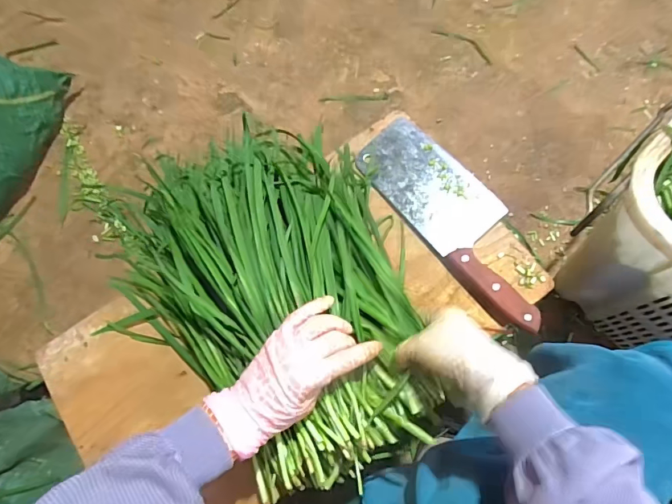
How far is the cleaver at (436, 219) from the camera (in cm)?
50.2
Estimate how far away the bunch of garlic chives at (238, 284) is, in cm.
46.4
